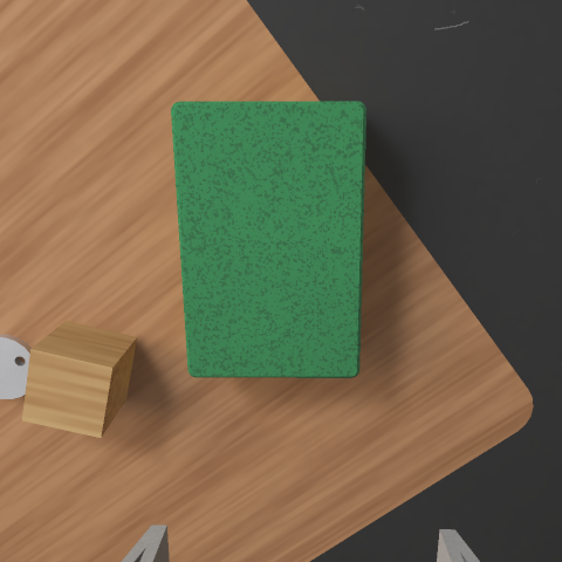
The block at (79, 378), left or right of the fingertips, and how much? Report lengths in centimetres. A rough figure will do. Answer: 7 cm to the left.
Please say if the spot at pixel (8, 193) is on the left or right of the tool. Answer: Left.
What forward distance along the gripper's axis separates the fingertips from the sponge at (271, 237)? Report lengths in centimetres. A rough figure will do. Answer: 5 cm.
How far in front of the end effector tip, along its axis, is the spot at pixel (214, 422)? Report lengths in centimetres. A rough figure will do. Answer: 8 cm.
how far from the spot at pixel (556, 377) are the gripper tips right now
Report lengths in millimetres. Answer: 127 mm.
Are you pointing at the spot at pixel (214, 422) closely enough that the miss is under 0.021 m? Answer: Nope.
